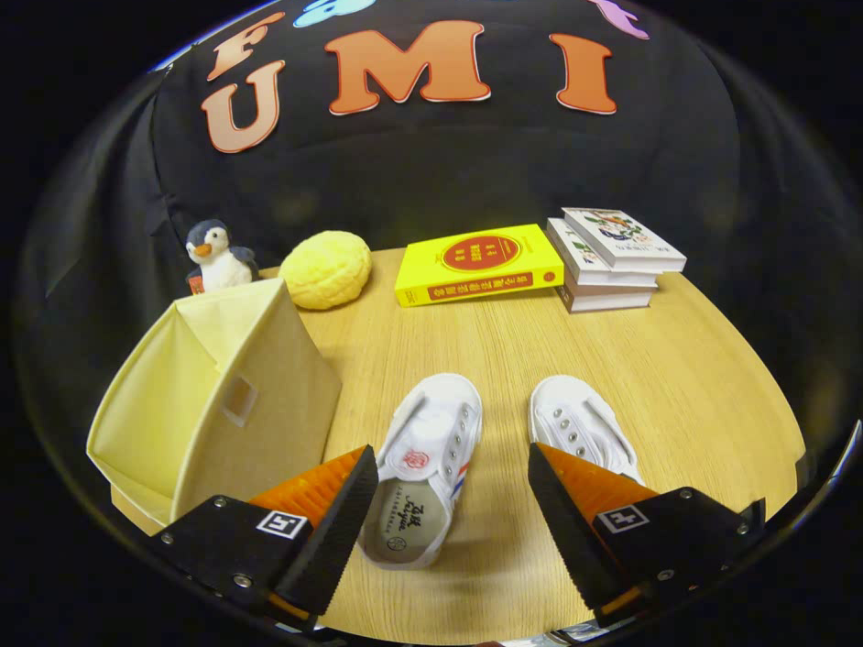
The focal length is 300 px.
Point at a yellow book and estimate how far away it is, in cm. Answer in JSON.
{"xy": [498, 260], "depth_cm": 45.6}
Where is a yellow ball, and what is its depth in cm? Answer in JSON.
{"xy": [323, 272], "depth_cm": 43.0}
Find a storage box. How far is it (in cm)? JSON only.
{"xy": [209, 428], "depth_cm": 13.2}
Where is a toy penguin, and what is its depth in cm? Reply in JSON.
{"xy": [230, 269], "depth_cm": 49.3}
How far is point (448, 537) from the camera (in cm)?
20.4
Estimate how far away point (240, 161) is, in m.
0.534
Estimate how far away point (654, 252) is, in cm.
39.1
